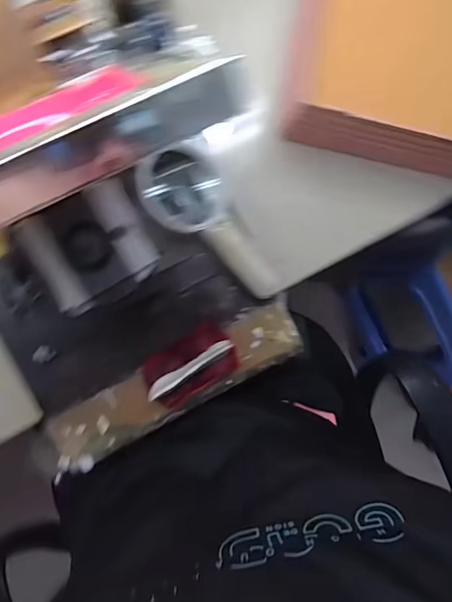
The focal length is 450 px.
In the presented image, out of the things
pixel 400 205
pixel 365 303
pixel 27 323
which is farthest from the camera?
pixel 365 303

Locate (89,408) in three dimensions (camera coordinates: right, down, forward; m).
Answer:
(-0.128, 0.101, 0.417)

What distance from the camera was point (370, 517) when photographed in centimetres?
27.7

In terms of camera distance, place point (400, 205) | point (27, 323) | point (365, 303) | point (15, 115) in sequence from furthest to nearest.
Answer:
1. point (365, 303)
2. point (400, 205)
3. point (27, 323)
4. point (15, 115)

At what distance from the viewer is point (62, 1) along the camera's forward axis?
265mm

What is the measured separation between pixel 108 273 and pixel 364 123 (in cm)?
23.7

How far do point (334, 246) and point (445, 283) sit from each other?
401 millimetres

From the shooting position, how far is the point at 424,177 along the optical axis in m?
0.447

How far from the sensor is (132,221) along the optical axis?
34.1 centimetres

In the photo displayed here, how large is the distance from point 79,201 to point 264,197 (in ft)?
0.585

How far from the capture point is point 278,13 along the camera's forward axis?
44.1 cm

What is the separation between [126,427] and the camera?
0.427 metres

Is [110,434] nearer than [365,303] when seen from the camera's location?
Yes

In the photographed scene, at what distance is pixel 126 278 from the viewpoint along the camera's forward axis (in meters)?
0.343

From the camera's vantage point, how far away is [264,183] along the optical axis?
425mm

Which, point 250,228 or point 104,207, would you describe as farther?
point 250,228

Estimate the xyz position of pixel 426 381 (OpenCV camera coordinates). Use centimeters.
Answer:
(23.7, 9.5, 52.6)

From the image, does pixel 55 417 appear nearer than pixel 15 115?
No

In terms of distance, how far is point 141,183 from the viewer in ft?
1.226

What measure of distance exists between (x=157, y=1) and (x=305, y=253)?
10.22 inches

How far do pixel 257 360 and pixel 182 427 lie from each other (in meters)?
0.097

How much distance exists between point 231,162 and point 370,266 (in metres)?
0.632

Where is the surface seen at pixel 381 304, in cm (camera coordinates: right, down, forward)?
(34.4, 0.7, 98.4)
